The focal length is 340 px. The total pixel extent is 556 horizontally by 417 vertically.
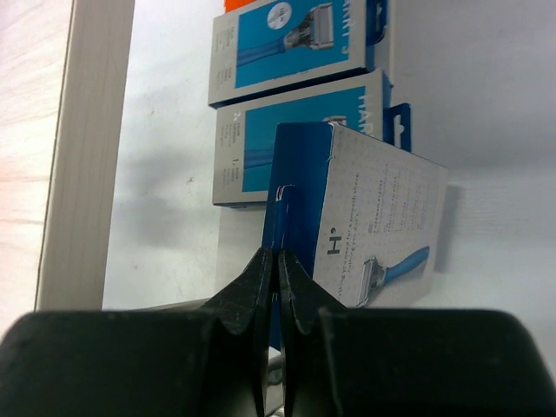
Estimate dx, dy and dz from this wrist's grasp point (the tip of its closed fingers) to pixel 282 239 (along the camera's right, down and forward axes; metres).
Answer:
(0.006, -0.005, 0.003)

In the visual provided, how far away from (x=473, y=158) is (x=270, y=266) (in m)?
0.294

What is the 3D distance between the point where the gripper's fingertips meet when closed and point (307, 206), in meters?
0.025

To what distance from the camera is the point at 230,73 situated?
38.2 cm

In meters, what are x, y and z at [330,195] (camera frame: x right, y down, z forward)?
(0.024, -0.005, 0.151)

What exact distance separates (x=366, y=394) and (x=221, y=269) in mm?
385

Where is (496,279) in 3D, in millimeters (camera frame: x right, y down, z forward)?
(203, 66, 312)

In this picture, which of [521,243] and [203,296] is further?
[203,296]

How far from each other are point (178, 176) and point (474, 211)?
419 millimetres

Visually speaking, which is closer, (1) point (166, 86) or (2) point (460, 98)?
(2) point (460, 98)

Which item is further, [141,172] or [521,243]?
[141,172]

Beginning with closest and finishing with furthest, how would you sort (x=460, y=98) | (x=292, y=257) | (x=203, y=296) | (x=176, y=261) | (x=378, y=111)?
(x=292, y=257), (x=378, y=111), (x=460, y=98), (x=203, y=296), (x=176, y=261)

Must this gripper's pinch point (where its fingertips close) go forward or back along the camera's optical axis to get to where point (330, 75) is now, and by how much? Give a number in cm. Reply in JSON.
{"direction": "forward", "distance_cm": 16.7}

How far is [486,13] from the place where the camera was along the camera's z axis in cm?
34.0

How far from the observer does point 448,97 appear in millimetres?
350

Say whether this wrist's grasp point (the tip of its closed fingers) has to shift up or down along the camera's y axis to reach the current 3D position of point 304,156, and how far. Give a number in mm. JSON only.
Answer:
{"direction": "up", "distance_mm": 41}

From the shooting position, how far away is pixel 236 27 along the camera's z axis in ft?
1.264

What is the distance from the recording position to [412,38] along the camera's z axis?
1.237ft

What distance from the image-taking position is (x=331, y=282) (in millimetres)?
164

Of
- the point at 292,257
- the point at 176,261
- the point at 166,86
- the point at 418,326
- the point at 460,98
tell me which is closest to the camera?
the point at 418,326

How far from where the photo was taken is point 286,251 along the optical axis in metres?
0.137

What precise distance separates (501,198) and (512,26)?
16.8 centimetres

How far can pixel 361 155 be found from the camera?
0.545 ft

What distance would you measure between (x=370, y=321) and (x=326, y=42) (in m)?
0.337

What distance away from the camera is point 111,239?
24.80 inches

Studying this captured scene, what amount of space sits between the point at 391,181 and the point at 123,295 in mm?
544

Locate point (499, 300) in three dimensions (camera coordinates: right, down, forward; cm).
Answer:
(20.4, 8.5, 30.9)
